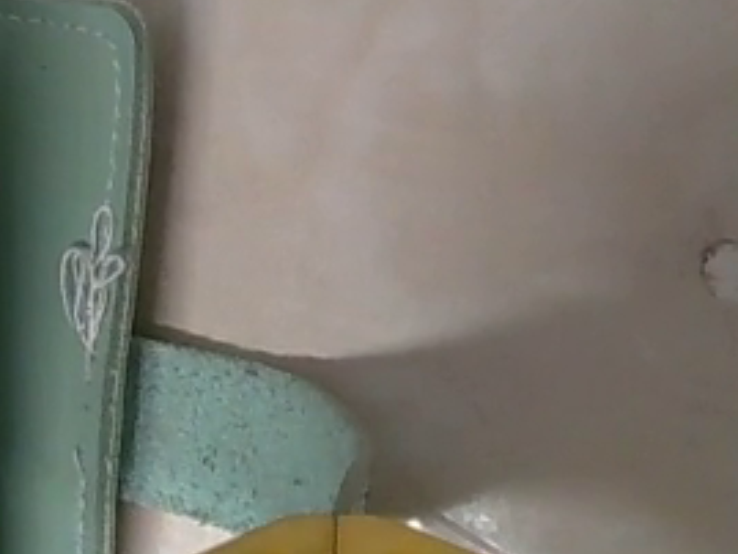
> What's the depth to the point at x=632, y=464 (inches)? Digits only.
4.7
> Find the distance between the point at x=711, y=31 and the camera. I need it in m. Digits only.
0.108
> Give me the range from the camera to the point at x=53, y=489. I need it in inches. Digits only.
5.5
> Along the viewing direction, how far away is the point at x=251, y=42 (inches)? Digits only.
5.0
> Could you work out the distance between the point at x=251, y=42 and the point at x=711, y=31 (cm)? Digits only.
5.2
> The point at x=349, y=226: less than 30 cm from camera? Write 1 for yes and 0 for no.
1
